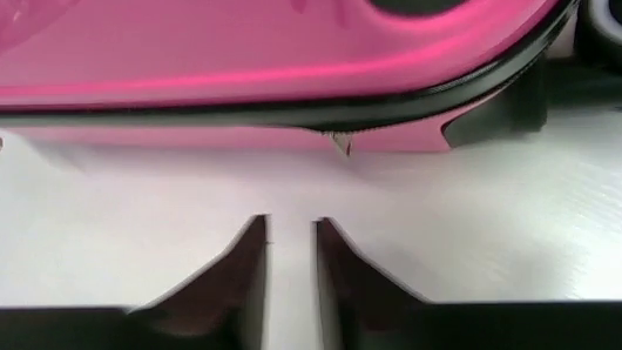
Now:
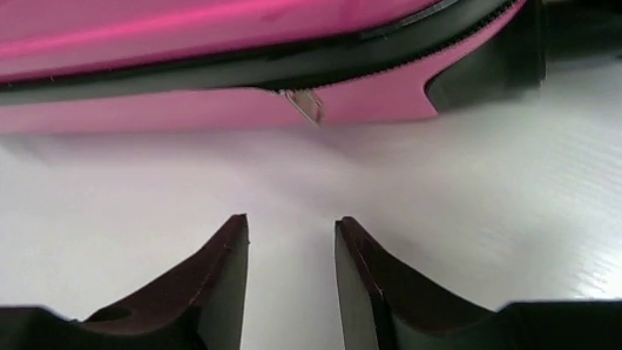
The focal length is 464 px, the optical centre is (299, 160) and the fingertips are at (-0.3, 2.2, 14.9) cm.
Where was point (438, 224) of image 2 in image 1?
[442, 244]
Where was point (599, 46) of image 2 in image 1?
[591, 100]
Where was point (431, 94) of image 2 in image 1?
[446, 133]
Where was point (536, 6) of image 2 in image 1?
[540, 64]
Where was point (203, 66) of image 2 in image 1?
[265, 110]
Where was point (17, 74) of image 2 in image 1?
[94, 104]
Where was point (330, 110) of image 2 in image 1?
[358, 144]
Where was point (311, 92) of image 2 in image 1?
[351, 134]
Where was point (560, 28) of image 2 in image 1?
[560, 83]
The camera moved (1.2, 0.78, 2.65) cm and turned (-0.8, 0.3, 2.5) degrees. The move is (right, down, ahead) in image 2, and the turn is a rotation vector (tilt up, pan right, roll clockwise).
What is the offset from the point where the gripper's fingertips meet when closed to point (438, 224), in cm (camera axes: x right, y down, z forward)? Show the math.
Same point in image 1: (442, 244)
Lens distortion: small
With the camera's turn undone = (442, 244) rotated by (0.8, -0.3, -2.5) degrees = (442, 231)
Parallax in y = 231 - 224 = 7 px, too small to triangulate
Depth ≈ 21.0 cm
Right of the camera = (x - centre x) * depth / focal length = (438 - 299) * 21.0 / 464 = 6.3 cm
Down from the camera = (y - centre y) * depth / focal length = (224 - 160) * 21.0 / 464 = 2.9 cm
From the fingertips = (right, down, depth) - fingertips = (6.3, 2.9, 21.0) - (-0.3, 2.2, 14.9) = (6.6, 0.7, 6.1) cm
If I closed now, would that point be between the fingertips? no
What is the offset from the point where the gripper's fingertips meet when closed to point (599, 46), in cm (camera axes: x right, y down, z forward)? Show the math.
Same point in image 1: (591, 100)
Lens distortion: small
With the camera's turn undone = (591, 100) rotated by (0.8, -0.3, -2.5) degrees = (585, 81)
Parallax in y = 81 - 46 = 35 px
Pixels from centre = 81 - 160 = -79 px
Depth = (focal length * move down - pixels from centre * move ahead) / parallax = (464 * 0.78 - (-79) * 2.65) / 35 = (361.92 - (-209.35)) / 35 = 571.27 / 35 = 16.3 cm
Right of the camera ≈ 10.7 cm
Down from the camera ≈ -4.1 cm
From the fingertips = (right, down, depth) - fingertips = (10.7, -4.1, 16.3) - (-0.3, 2.2, 14.9) = (11.0, -6.3, 1.4) cm
If I closed now, would that point be between the fingertips? no
